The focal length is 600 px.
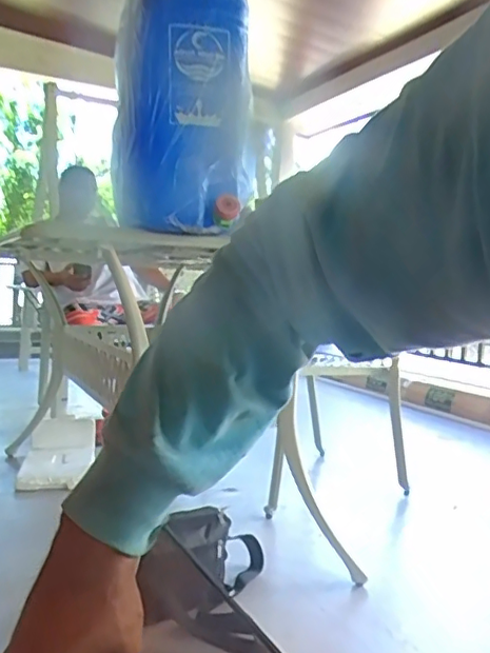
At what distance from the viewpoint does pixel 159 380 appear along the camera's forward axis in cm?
40.6

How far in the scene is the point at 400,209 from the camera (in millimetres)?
296

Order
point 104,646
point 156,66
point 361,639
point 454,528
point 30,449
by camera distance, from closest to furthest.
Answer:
point 104,646
point 156,66
point 361,639
point 454,528
point 30,449

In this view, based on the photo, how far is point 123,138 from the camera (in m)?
1.003

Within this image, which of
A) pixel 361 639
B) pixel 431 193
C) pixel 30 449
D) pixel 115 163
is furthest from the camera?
pixel 30 449

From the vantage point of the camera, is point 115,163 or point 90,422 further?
point 90,422

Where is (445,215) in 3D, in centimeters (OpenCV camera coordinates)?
(9.1, -5.1, 27.3)

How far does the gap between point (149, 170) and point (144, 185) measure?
2.6 centimetres

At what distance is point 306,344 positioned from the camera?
0.429 m

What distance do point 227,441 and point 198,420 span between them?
1.21 inches

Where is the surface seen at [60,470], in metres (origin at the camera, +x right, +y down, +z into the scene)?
(-0.628, 0.489, 2.037)

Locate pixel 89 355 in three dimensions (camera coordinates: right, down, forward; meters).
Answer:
(-0.439, 0.081, 1.678)

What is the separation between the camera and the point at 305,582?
1381 millimetres

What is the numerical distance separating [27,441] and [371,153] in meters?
2.189

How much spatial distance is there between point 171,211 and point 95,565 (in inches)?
25.24

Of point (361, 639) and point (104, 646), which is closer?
point (104, 646)

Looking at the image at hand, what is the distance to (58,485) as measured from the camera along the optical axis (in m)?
1.893

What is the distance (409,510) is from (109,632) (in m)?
1.728

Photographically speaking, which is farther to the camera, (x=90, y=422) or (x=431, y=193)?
(x=90, y=422)

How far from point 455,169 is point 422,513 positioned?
6.090ft

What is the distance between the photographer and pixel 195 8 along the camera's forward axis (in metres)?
0.889

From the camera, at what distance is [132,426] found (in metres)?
0.386

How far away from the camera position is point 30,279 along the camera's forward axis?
9.119ft
